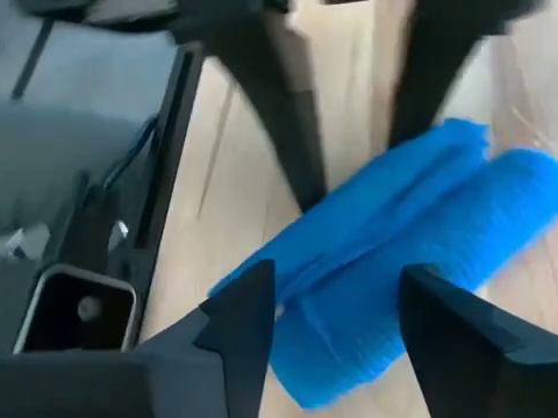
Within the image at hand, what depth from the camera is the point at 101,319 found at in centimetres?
14.2

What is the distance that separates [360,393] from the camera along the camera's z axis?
128 millimetres

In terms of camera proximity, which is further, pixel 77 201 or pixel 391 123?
pixel 77 201

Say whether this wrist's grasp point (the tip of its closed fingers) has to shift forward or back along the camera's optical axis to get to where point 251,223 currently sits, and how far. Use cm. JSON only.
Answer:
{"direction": "forward", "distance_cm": 5.9}

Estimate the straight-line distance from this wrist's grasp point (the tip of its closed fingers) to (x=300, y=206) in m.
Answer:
0.026

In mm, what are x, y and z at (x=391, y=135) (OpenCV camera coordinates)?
(33, -22, 108)

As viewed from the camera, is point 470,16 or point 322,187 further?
point 322,187

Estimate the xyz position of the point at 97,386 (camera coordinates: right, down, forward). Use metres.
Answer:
(-0.017, 0.017, 0.036)

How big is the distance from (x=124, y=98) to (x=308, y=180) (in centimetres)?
141.5

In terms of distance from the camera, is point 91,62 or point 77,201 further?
point 91,62

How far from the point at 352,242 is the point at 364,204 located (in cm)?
1.2

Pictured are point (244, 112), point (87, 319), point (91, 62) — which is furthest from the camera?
point (91, 62)

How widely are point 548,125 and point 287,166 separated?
0.108 meters

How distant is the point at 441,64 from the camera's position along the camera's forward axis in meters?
0.095

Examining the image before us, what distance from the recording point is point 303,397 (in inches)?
4.21

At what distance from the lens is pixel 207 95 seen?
205mm

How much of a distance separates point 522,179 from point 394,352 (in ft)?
0.203

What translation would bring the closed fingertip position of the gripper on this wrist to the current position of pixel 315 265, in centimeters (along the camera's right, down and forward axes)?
(-0.6, -0.2, 0.4)

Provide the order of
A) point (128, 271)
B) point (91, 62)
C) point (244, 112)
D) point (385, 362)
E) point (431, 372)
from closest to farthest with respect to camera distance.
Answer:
point (431, 372) < point (385, 362) < point (128, 271) < point (244, 112) < point (91, 62)

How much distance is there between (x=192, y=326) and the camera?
68 millimetres

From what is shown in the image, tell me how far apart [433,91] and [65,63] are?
180.2cm

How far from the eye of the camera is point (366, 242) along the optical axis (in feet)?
0.361

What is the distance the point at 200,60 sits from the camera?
0.712 feet

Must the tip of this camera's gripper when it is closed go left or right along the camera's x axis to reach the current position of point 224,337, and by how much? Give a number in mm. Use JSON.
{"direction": "left", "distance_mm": 26}

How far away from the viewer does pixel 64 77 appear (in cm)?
152.4

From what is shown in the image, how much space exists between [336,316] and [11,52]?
2105 millimetres

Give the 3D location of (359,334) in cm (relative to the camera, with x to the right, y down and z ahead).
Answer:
(2.3, 3.5, 10.3)
